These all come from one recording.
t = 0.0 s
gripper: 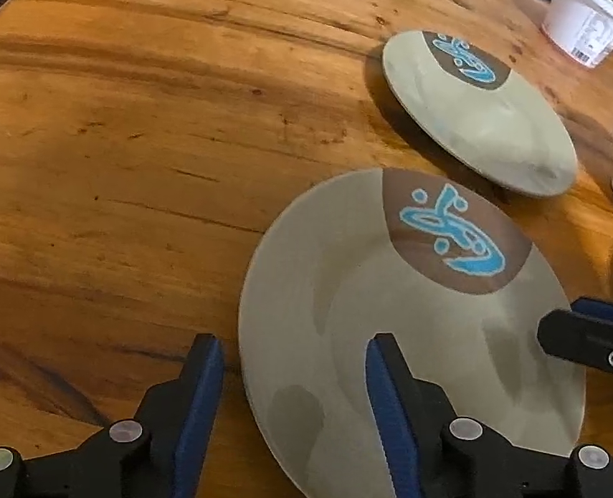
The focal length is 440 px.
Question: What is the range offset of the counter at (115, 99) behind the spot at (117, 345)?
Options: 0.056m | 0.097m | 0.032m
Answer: 0.056m

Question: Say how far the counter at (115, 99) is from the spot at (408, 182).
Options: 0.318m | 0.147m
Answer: 0.147m

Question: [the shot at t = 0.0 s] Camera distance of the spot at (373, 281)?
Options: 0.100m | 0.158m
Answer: 0.158m

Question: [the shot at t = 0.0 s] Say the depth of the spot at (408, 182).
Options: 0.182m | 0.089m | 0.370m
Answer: 0.182m

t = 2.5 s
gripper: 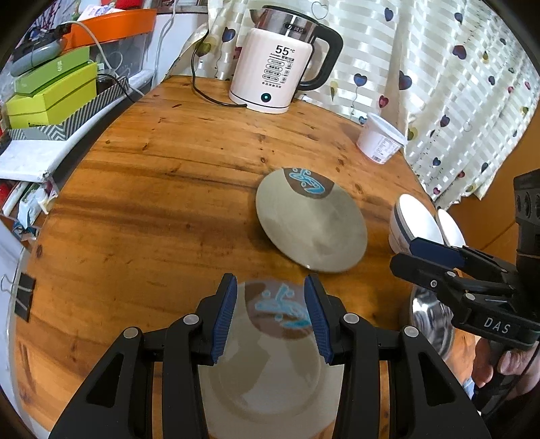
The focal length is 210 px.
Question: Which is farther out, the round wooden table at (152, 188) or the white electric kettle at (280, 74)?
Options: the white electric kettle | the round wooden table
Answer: the white electric kettle

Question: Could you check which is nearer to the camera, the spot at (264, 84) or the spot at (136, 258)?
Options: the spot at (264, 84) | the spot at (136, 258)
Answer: the spot at (136, 258)

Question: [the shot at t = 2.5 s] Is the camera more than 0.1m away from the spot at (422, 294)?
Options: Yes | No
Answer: Yes

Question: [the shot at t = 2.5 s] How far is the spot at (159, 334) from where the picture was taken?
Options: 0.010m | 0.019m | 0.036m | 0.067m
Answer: 0.067m

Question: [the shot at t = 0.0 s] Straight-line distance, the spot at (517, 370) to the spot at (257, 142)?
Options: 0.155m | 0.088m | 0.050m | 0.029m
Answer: 0.155m

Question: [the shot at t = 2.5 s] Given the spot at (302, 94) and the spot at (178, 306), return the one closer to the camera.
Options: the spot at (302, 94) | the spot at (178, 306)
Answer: the spot at (178, 306)

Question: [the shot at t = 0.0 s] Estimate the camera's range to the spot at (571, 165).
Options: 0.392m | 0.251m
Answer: 0.251m

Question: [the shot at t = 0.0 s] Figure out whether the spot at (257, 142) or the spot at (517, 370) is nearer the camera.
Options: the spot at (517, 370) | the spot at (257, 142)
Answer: the spot at (517, 370)

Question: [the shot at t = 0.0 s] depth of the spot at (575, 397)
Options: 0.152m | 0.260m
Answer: 0.152m

